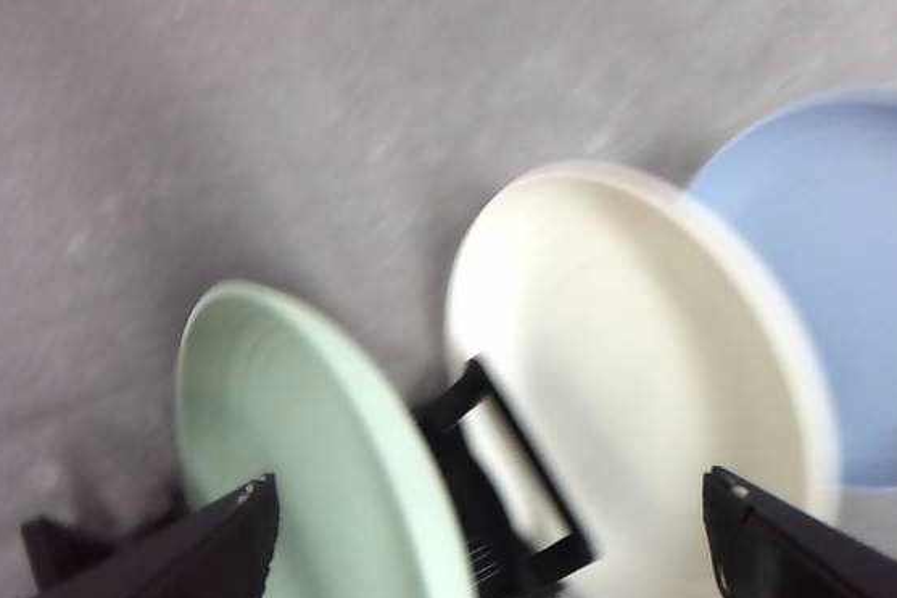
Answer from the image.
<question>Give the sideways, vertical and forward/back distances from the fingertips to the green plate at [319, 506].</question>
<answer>Left by 63 mm, down by 76 mm and forward by 114 mm.</answer>
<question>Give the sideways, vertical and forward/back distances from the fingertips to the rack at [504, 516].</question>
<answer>Right by 6 mm, down by 125 mm and forward by 182 mm.</answer>
